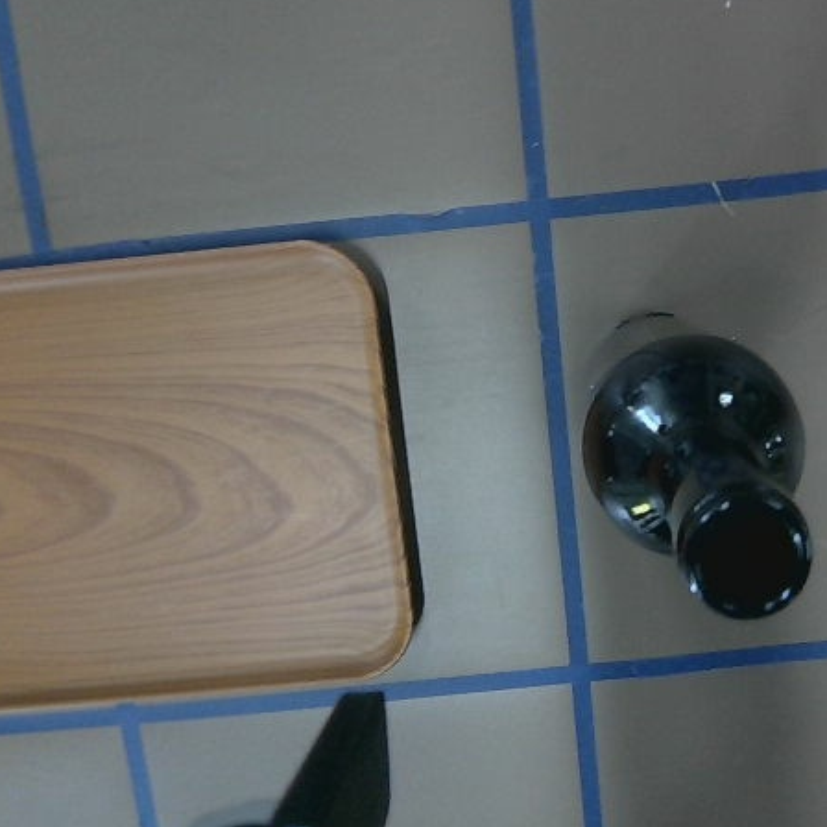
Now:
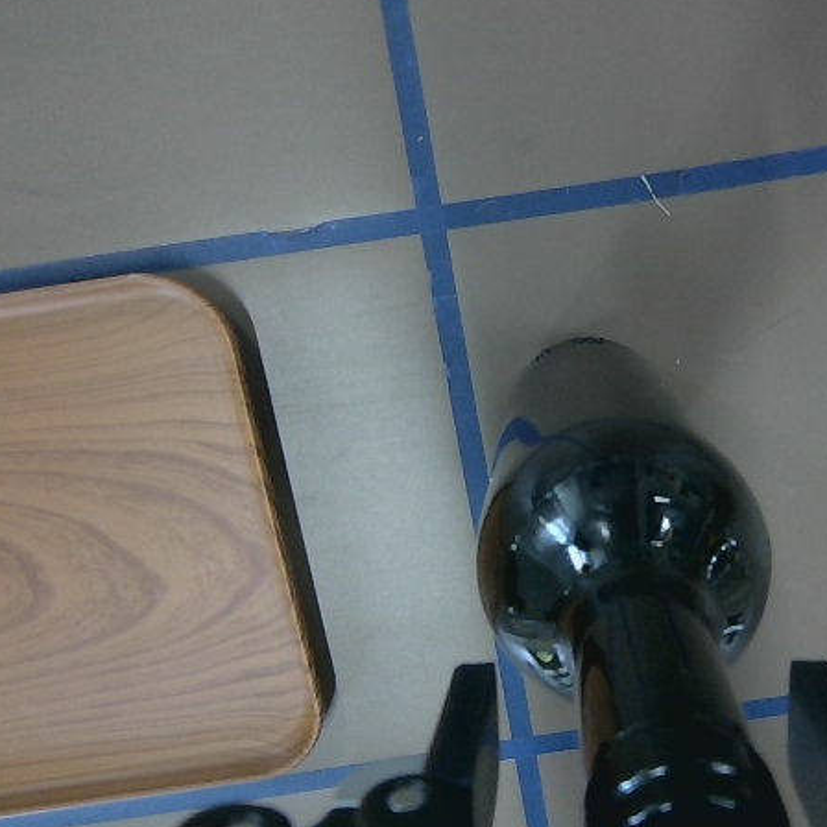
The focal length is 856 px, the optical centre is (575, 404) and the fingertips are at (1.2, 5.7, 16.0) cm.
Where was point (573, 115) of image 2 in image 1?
[659, 130]
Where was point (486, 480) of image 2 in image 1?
[566, 431]
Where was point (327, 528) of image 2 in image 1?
[430, 465]
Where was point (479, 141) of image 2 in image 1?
[582, 148]
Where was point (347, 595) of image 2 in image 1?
[442, 524]
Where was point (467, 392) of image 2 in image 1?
[557, 355]
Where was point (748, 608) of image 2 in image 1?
[787, 482]
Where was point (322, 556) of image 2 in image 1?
[423, 489]
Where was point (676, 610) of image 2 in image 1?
[739, 458]
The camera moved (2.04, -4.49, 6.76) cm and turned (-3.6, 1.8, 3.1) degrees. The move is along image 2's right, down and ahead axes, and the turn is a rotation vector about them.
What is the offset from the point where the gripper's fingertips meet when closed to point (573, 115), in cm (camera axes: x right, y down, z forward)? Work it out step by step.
Same point in image 1: (659, 130)
Lens distortion: small
Without the rotation = (659, 130) rotated by (3.6, -1.8, -3.1) degrees = (617, 67)
Parallax in y = 67 − 115 = -48 px
Pixels from centre = 67 − 404 = -337 px
Depth = (focal length × move down − pixels from centre × move ahead) / parallax = (856 × (-4.49) − (-337) × 6.76) / (-48) = (-3843.44 − (-2278.12)) / (-48) = -1565.32 / (-48) = 32.6 cm
Right of the camera = (x − centre x) × depth / focal length = (573 − 575) × 32.6 / 856 = -0.1 cm
Down from the camera = (y − centre y) × depth / focal length = (115 − 404) × 32.6 / 856 = -11.0 cm
From the fingertips = (right, down, depth) − fingertips = (-0.1, -11.0, 32.6) − (1.2, 5.7, 16.0) = (-1.3, -16.7, 16.6) cm
Between the fingers? no
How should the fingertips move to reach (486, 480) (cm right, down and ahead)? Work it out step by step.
Same point in image 1: (566, 431)
Lens distortion: small
Without the rotation = (566, 431) rotated by (3.6, -1.8, -3.1) degrees = (539, 378)
Parallax in y = 378 − 480 = -102 px
Pixels from centre = 378 − 404 = -26 px
Depth = (focal length × move down − pixels from centre × move ahead) / parallax = (856 × (-4.49) − (-26) × 6.76) / (-102) = (-3843.44 − (-175.76)) / (-102) = -3667.68 / (-102) = 36.0 cm
Right of the camera = (x − centre x) × depth / focal length = (486 − 575) × 36.0 / 856 = -3.7 cm
Down from the camera = (y − centre y) × depth / focal length = (480 − 404) × 36.0 / 856 = 3.2 cm
From the fingertips = (right, down, depth) − fingertips = (-3.7, 3.2, 36.0) − (1.2, 5.7, 16.0) = (-4.9, -2.5, 20.0) cm
Between the fingers? no
